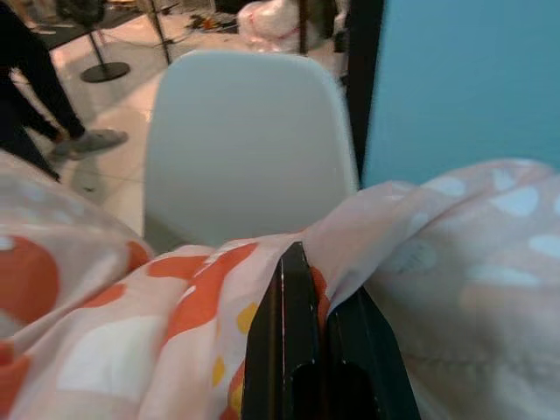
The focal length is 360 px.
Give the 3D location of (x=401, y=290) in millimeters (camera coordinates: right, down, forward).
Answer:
(33, 23, 95)

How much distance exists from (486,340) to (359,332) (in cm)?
3.7

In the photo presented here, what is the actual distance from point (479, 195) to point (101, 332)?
126 millimetres

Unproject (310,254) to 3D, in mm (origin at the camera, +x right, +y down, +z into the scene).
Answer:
(8, 13, 94)

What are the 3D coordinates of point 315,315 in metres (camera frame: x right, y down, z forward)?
(0.007, 0.023, 0.075)

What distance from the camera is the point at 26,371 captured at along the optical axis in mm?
112

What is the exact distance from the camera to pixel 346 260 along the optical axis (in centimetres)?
8.0

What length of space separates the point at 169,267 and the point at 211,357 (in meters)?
0.069

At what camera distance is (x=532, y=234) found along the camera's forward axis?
0.295 ft

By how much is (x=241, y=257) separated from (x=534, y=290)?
0.088 m

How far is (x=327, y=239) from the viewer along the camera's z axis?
0.307 ft

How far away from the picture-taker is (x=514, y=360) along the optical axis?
0.081 metres

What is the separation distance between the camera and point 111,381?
0.354 feet

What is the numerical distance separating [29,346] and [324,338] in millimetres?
108

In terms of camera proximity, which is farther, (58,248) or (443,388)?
(58,248)

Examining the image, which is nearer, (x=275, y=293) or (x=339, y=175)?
(x=275, y=293)

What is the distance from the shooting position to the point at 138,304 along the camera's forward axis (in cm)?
13.3

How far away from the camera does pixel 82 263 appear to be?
0.532 feet

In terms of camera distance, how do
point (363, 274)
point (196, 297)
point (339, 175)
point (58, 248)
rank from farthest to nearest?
point (339, 175)
point (58, 248)
point (196, 297)
point (363, 274)

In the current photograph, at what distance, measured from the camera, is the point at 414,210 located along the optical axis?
3.55 inches

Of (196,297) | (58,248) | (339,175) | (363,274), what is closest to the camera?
(363,274)

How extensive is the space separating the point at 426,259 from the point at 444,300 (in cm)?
1.1
